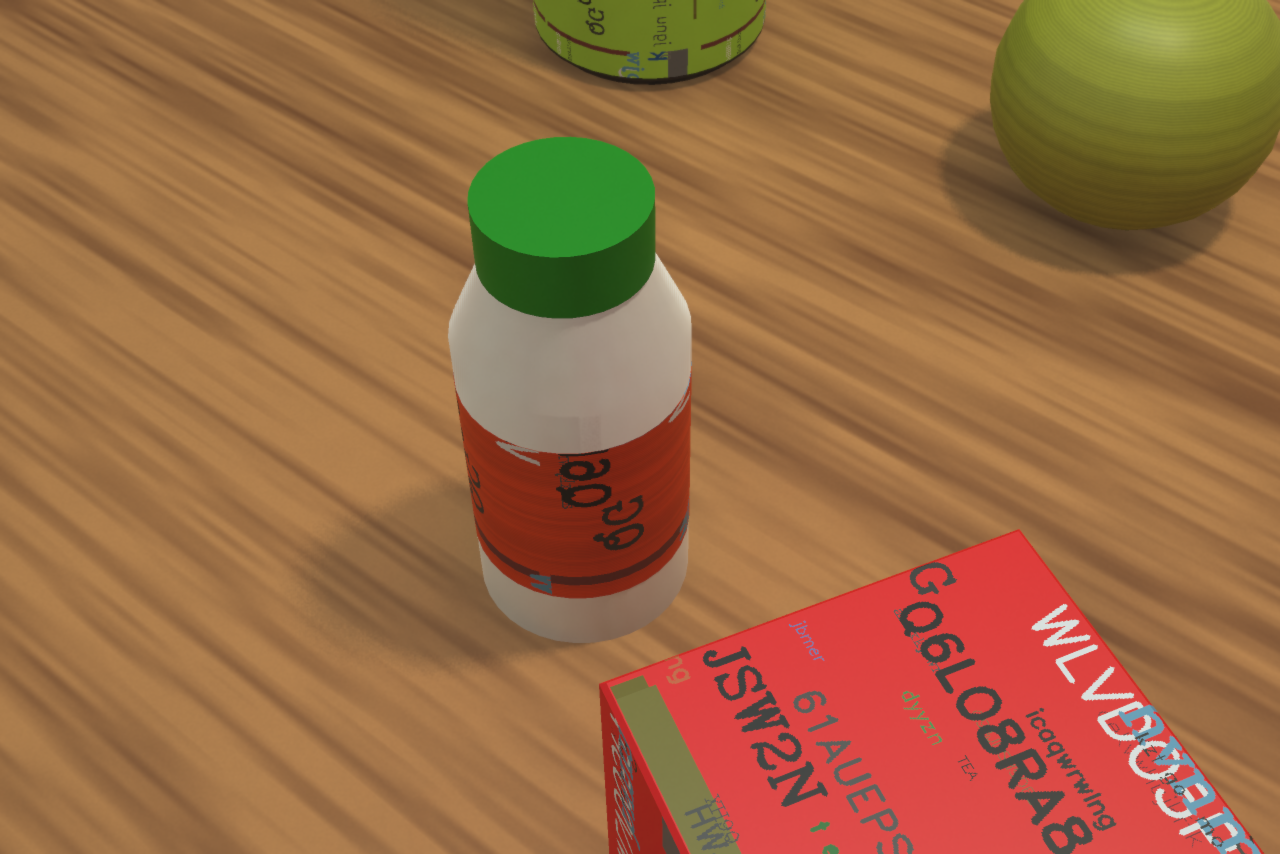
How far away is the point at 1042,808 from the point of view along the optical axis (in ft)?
0.633

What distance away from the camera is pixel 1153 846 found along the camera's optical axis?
0.189 meters

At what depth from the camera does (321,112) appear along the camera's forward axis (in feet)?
1.378

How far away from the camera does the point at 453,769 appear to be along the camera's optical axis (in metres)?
0.285

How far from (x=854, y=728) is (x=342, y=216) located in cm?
23.5

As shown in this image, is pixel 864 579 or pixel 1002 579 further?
pixel 864 579

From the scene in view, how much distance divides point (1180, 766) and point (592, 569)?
0.119 meters

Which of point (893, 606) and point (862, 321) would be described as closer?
point (893, 606)

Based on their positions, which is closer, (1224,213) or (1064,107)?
(1064,107)

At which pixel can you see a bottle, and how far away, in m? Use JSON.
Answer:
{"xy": [573, 392], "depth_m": 0.253}

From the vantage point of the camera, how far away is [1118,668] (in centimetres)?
20.7

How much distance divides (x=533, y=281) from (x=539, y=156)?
0.98 inches

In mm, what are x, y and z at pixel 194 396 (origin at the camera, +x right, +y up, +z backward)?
(-101, 7, -349)

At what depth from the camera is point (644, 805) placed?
0.203 metres

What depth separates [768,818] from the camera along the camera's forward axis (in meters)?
0.193

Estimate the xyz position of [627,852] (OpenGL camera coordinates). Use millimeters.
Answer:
(-2, -62, -227)

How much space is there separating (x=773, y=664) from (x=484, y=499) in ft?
0.297

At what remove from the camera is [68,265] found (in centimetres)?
38.0
